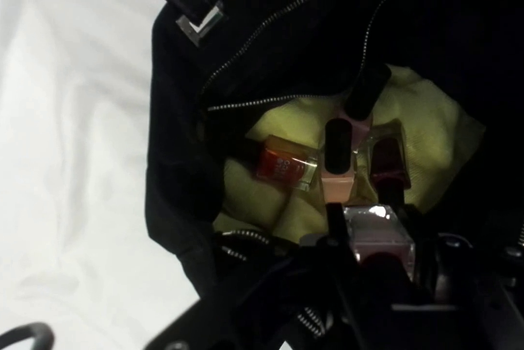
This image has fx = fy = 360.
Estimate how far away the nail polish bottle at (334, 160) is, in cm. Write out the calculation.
True size ~ 2.3 cm
Edge pixels: (320, 160), (354, 160)
Size in pixels = 354 - 320 = 34 px
Distance from the camera = focal length * true size / size in pixels = 360 * 2.3 / 34 = 24.4 cm
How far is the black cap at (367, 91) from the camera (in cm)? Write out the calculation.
True size ~ 1.8 cm
Edge pixels: (355, 84), (378, 97)
Size in pixels = sqrt((378 - 355)**2 + (97 - 84)**2) = 26 px
Distance from the camera = focal length * true size / size in pixels = 360 * 1.8 / 26 = 24.9 cm
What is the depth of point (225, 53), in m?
0.198
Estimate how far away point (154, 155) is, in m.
0.163
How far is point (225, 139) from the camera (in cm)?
25.2
